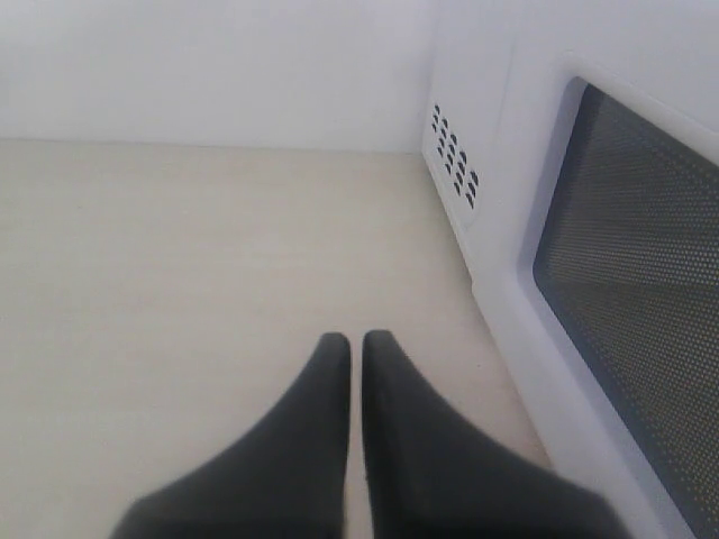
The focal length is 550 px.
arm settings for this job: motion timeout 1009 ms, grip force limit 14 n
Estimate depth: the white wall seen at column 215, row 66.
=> 57.1 cm.
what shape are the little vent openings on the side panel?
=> small ovals
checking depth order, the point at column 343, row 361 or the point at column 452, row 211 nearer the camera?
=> The point at column 343, row 361.
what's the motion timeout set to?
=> the motion timeout is set to 1009 ms.
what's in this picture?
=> two dark gripper fingers point in over a bare, pale beige surface, with a white wall behind and a white appliance with a dark mesh window on the right.
